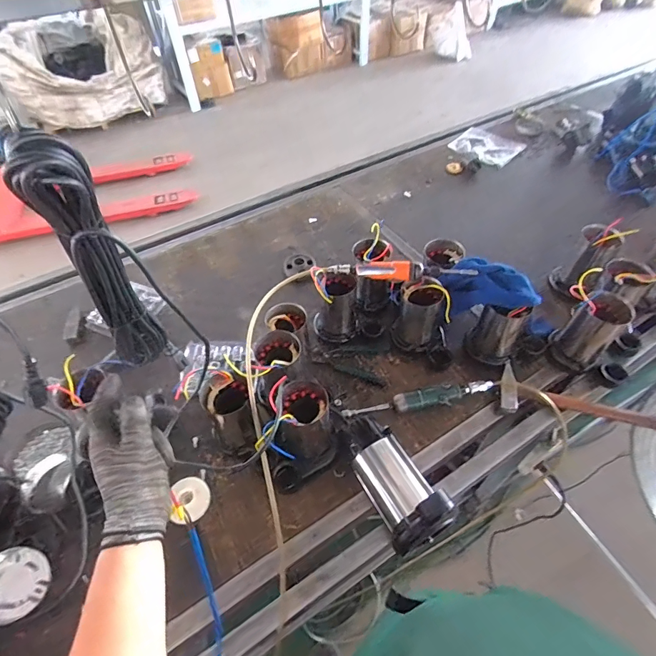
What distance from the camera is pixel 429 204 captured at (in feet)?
4.840

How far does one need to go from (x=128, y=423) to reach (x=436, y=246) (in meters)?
0.785

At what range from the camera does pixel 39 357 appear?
1058 millimetres

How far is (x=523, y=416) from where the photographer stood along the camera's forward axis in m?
1.048

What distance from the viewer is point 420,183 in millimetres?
1487

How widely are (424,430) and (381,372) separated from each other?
0.168 meters

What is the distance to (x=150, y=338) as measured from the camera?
0.578 meters

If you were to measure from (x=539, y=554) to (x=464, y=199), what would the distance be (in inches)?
46.41

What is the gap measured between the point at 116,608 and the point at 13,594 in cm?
48.1

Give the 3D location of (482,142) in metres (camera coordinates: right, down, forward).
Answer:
(0.618, -0.741, 1.626)

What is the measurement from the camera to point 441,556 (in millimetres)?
1356

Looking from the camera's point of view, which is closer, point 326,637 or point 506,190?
point 326,637

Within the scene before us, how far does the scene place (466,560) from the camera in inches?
54.45

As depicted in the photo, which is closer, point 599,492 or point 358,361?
point 358,361

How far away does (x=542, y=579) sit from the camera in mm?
1245

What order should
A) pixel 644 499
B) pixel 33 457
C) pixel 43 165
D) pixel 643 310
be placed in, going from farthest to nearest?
1. pixel 644 499
2. pixel 643 310
3. pixel 33 457
4. pixel 43 165

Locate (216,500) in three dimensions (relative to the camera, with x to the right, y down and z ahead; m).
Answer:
(-0.208, 0.324, 0.763)

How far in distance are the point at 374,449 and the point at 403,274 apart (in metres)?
0.367

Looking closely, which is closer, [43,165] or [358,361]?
[43,165]

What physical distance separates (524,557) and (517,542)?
4.3 cm

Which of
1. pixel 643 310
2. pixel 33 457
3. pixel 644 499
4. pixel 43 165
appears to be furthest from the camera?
pixel 644 499

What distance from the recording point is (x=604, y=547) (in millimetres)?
1241

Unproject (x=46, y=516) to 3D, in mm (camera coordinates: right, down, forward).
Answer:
(-511, 341, 738)
